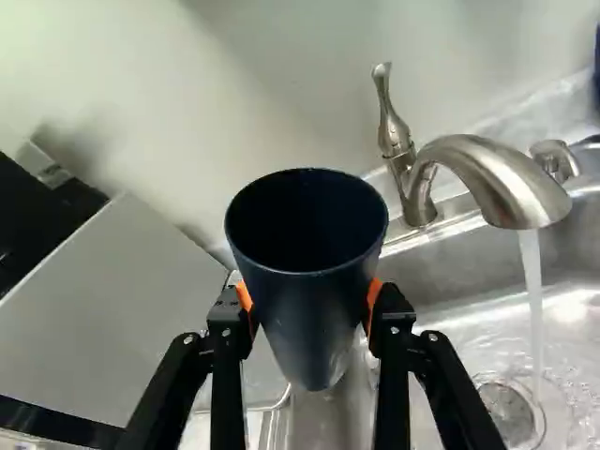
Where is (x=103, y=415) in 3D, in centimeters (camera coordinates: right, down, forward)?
(-28.0, 24.7, 29.6)

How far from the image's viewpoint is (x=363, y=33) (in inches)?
13.09

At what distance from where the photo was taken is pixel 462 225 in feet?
1.24

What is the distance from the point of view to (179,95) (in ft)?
1.30

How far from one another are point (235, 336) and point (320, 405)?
13.42 inches

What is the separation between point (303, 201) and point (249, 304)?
75mm

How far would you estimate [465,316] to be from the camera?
17.87 inches

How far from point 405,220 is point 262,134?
0.32 meters

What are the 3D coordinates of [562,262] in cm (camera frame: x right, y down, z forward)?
(44.0, 4.7, 37.7)

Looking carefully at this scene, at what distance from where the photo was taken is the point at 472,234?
37.5 centimetres

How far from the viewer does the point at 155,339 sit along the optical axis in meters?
0.39

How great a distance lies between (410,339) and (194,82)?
48.3 cm

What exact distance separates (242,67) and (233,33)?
0.04 meters

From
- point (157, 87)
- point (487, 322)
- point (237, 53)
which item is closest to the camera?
point (237, 53)

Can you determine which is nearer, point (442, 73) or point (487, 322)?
point (442, 73)

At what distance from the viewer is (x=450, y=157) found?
197 millimetres

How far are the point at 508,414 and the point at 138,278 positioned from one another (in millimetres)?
666

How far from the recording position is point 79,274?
13.07 inches

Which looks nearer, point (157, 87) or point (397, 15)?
point (397, 15)

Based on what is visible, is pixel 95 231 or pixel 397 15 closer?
pixel 397 15

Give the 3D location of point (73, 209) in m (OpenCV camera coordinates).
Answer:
(-0.406, -0.044, 0.380)

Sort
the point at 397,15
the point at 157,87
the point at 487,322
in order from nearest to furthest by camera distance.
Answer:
the point at 397,15 → the point at 157,87 → the point at 487,322

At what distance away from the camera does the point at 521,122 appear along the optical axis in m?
0.38
